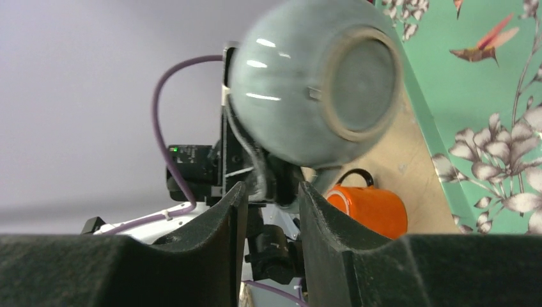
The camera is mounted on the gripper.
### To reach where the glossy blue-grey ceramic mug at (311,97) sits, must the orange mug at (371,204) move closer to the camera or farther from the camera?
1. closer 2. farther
1

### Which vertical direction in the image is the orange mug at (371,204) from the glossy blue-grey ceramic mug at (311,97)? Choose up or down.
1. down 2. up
1

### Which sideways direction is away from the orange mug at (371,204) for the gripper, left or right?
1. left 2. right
1

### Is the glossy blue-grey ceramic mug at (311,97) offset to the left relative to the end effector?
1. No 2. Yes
1

